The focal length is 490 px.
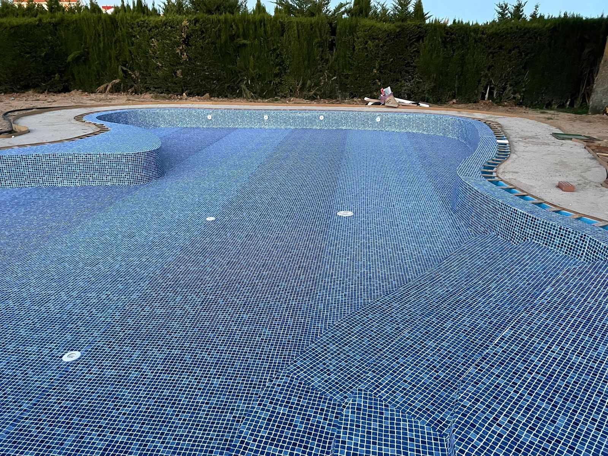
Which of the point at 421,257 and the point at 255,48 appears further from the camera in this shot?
the point at 255,48

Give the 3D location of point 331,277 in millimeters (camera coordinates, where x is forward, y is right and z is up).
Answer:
(3428, 190, -349)

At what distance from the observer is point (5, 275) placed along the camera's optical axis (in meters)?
3.42

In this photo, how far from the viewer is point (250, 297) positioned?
10.4 feet

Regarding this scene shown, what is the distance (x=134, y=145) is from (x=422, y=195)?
3.61 metres

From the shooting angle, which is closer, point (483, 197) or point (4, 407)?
point (4, 407)

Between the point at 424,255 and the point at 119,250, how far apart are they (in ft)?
7.89

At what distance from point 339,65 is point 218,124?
4.02 meters

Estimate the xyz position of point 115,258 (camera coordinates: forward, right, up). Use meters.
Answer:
(3.76, -1.44, -0.24)

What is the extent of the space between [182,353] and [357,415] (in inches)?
39.1

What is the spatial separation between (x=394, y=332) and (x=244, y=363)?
0.81 m

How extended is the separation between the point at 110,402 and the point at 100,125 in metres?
6.59

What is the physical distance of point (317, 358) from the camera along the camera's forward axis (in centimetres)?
248

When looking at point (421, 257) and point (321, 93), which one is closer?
point (421, 257)

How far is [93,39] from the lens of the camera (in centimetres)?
1265

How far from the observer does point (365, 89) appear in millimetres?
12719

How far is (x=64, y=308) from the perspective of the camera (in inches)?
118

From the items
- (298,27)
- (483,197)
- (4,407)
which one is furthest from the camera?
(298,27)

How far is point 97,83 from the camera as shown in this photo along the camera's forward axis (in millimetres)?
13078

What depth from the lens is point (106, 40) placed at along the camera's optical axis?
41.5ft

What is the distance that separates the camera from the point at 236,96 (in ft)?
43.4

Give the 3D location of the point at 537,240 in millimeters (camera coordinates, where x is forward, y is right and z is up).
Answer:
(3674, 1744, -95)

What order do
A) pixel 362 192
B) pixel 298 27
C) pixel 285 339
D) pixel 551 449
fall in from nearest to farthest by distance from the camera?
pixel 551 449 → pixel 285 339 → pixel 362 192 → pixel 298 27
